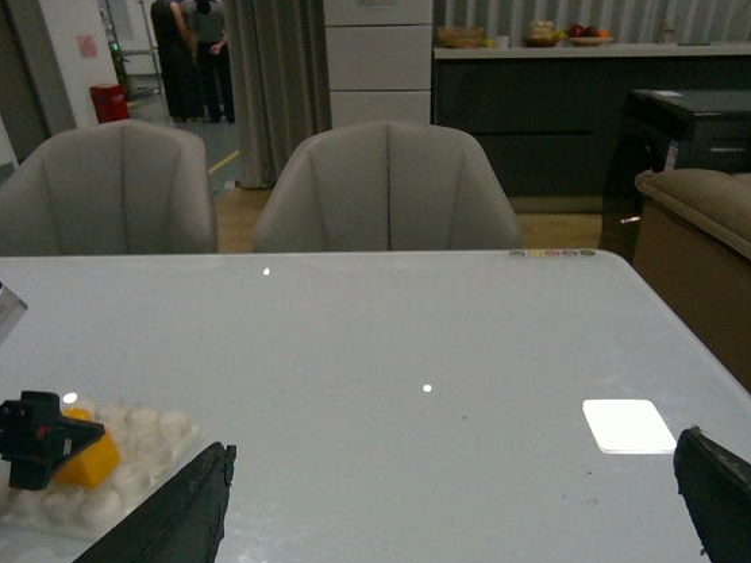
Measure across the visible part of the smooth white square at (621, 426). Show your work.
Physical size ≈ 7.2 cm
Opposite edges: (590, 426), (666, 426)
Apparent size = 666 - 590 = 76 px
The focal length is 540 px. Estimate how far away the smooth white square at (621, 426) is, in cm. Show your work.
Depth = focal length × physical size / apparent size = 540 × 7.2 / 76 = 51.2 cm
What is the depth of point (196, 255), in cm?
90.1
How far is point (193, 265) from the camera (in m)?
0.870
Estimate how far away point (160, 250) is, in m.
1.047
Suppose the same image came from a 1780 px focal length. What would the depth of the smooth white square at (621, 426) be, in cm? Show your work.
Depth = focal length × physical size / apparent size = 1780 × 7.2 / 76 = 168.6 cm
